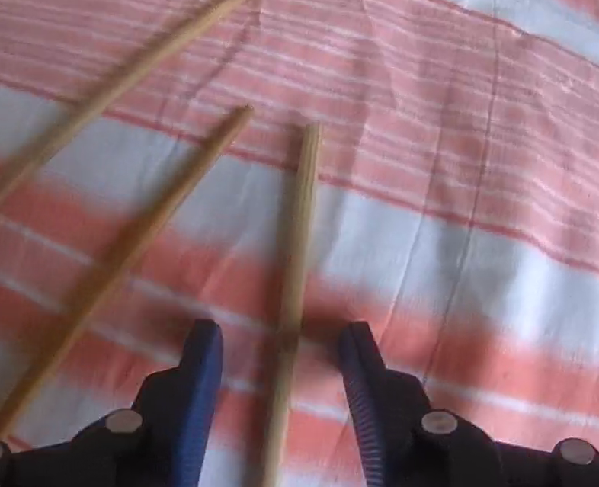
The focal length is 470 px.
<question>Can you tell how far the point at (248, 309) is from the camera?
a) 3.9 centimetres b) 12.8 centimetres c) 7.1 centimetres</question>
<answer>b)</answer>
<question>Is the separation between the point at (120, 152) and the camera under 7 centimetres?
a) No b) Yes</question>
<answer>a)</answer>
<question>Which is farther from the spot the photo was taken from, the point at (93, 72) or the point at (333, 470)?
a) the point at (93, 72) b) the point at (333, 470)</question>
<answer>a)</answer>
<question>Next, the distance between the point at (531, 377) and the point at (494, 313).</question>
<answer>2.3 centimetres</answer>
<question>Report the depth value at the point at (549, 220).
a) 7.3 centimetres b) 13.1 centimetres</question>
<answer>b)</answer>
